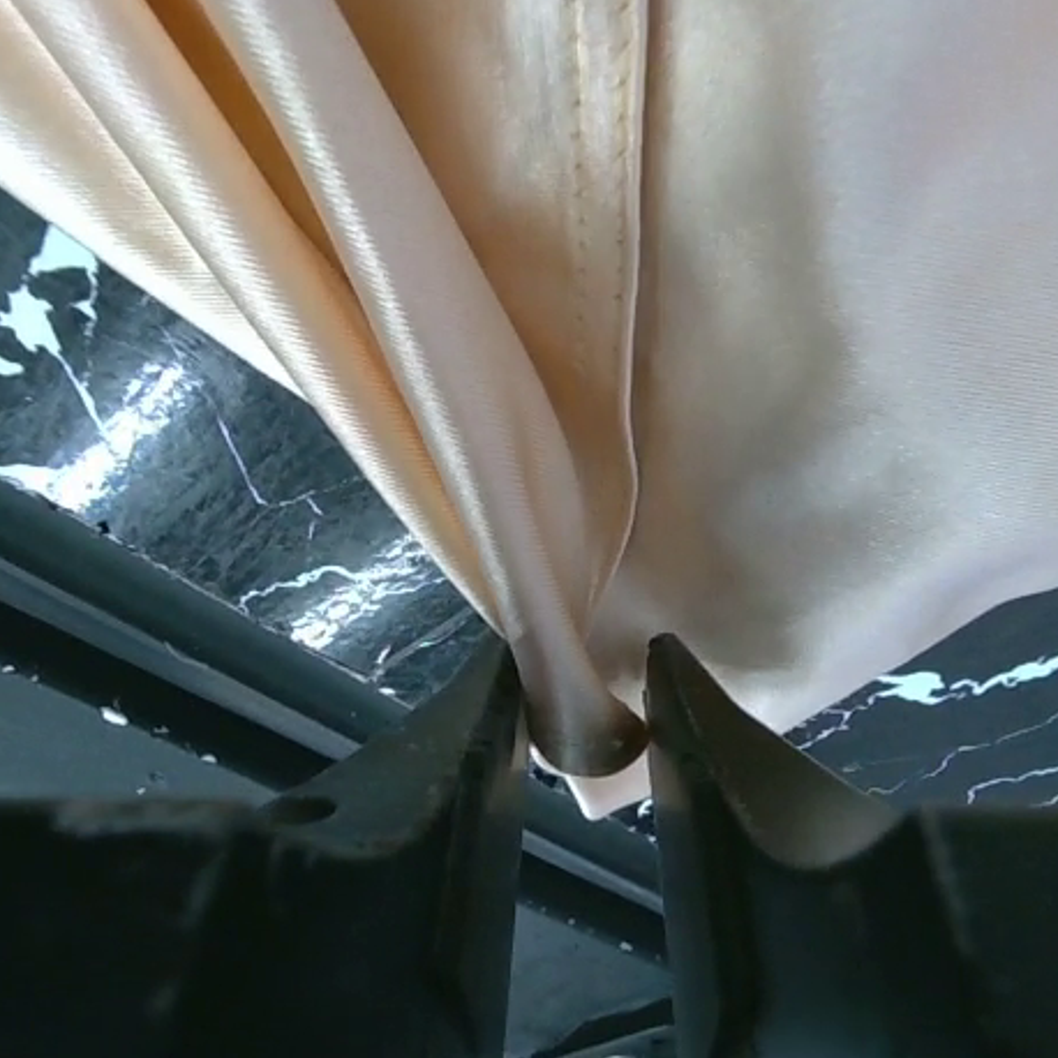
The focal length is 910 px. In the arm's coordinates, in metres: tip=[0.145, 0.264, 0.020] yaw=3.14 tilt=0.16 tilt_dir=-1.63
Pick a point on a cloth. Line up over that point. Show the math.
Cloth: pixel (791, 315)
Spot straight below the gripper: (587, 645)
Offset right in the picture ≈ 0.028 m
Offset up in the picture ≈ 0.056 m
Picture right, in the arm's axes = (cos(yaw), sin(yaw)) = (cos(3.14), sin(3.14)) = (-1.000, 0.002)
Picture up, in the arm's axes = (-sin(yaw), cos(yaw)) = (-0.002, -1.000)
Move = offset right * picture right + offset up * picture up = 0.028 * (-1.000, 0.002) + 0.056 * (-0.002, -1.000) = (-0.028, -0.056) m
New position = tip + move = (0.145, 0.264) + (-0.028, -0.056) = (0.117, 0.208) m
Distance to move = sqrt((-0.028)^2 + (-0.056)^2) = 0.063 m
Lined up before the move (within 0.02 m)? 0.063 >= 0.02, so no
